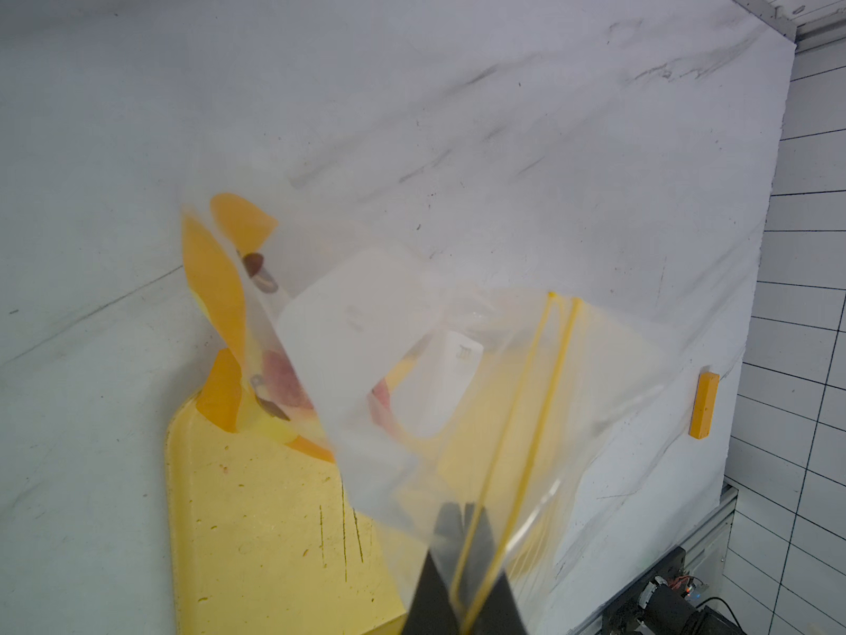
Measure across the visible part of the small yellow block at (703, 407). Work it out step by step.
Real size ≈ 9.4 cm
Endpoints: (698, 439), (710, 372)
Size in the image = sqrt((710 - 698)^2 + (439 - 372)^2) = 68 px
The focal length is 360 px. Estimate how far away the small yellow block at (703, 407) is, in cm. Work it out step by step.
Depth = focal length * real size / size in the image = 360 * 9.4 / 68 = 49.8 cm
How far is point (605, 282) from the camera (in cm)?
36.8
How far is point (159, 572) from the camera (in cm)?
20.2
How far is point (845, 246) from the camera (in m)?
0.522
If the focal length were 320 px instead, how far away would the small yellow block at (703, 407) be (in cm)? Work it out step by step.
Depth = focal length * real size / size in the image = 320 * 9.4 / 68 = 44.2 cm
